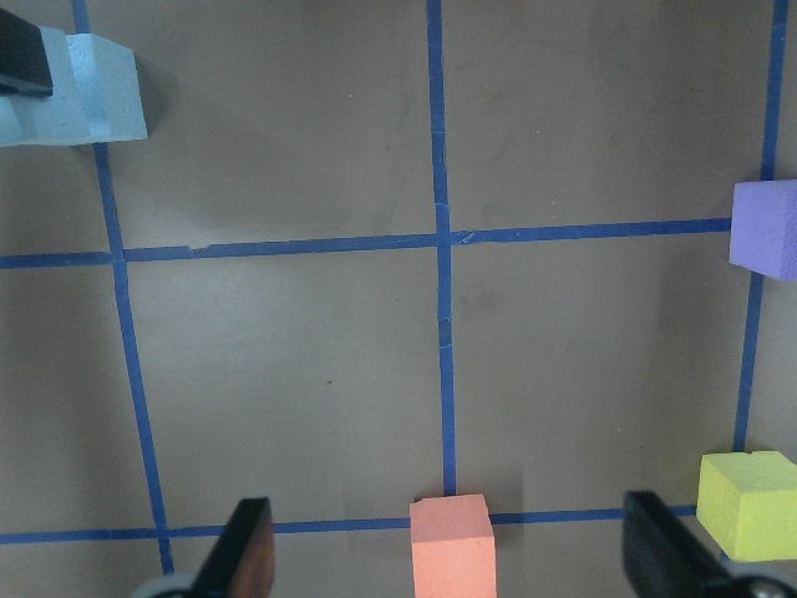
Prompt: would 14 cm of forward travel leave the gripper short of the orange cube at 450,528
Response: yes

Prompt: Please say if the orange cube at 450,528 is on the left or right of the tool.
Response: right

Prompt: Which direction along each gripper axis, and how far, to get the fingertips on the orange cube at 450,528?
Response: 2.5 cm right, 14.7 cm down, 26.6 cm forward

